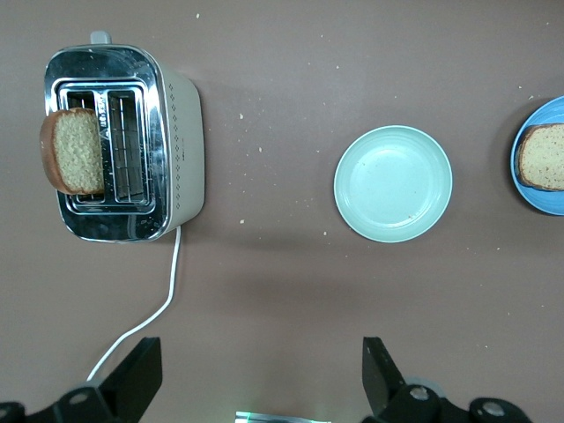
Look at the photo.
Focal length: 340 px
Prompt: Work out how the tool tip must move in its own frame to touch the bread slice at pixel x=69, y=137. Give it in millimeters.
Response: It's 249 mm left, 134 mm up and 253 mm forward in the gripper's frame.

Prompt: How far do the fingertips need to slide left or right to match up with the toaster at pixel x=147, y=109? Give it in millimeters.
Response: About 160 mm left, I think.

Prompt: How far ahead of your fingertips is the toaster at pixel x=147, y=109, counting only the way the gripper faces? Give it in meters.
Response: The toaster at pixel x=147, y=109 is 0.272 m ahead.

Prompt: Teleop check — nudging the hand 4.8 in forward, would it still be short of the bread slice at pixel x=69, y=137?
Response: yes

